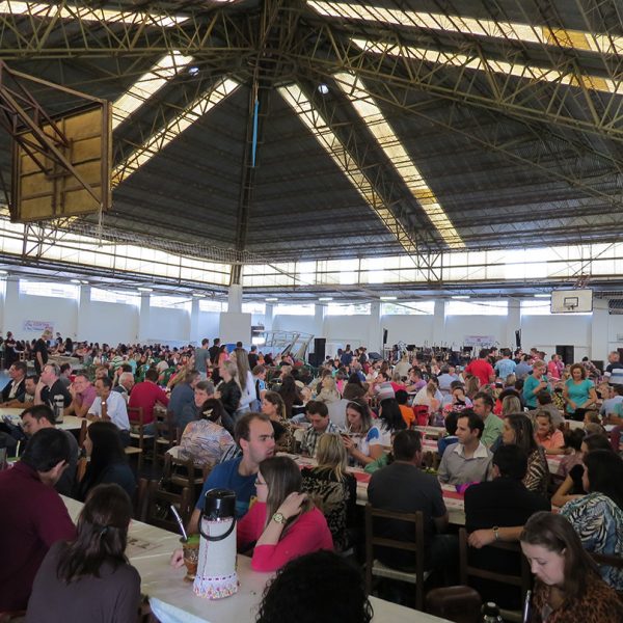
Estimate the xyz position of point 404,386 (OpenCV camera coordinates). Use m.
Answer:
(1.64, 1.33, 9.53)

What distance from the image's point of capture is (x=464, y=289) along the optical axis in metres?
21.9

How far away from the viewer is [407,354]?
1795cm

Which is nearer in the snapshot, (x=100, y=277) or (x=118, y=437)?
(x=118, y=437)

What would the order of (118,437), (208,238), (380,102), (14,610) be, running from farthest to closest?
(208,238)
(380,102)
(118,437)
(14,610)

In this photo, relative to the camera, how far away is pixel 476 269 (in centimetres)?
2092

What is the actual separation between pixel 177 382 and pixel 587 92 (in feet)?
25.7

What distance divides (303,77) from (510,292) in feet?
42.6

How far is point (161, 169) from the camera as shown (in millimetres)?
17469

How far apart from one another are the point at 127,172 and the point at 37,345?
6.68 meters

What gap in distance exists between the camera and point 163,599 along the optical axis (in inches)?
83.2

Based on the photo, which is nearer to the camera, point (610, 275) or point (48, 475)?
point (48, 475)

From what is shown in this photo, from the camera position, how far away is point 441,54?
35.1 ft

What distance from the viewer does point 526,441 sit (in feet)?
13.9

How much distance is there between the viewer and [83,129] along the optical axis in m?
7.24

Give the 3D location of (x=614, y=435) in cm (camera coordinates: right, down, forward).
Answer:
(327, 134, 585)

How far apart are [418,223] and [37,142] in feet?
47.8

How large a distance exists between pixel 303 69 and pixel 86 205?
8.20 m

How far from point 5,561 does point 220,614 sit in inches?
39.6

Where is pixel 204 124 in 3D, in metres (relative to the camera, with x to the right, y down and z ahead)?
(-3.15, -5.49, 15.85)

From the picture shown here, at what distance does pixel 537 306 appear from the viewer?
2309cm

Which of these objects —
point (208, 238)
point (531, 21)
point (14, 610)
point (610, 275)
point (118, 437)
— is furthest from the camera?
point (208, 238)

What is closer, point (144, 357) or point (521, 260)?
point (144, 357)
